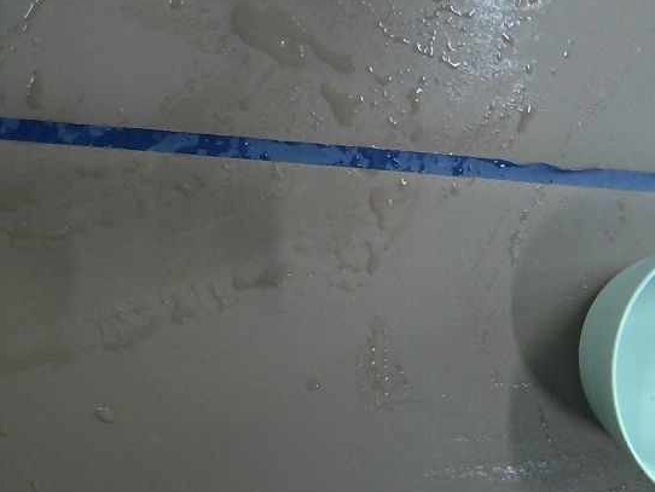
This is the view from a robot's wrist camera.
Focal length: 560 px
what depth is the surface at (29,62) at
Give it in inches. Looks like 9.6 in.
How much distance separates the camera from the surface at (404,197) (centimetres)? I'd estimate 26.7 cm.
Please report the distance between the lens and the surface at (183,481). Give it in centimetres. Estimated at 25.3 cm.
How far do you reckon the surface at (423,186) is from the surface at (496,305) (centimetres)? My estimate is 6.6 cm.
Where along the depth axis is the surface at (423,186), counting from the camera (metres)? I'd estimate 0.268 m.
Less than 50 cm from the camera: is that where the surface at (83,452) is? yes
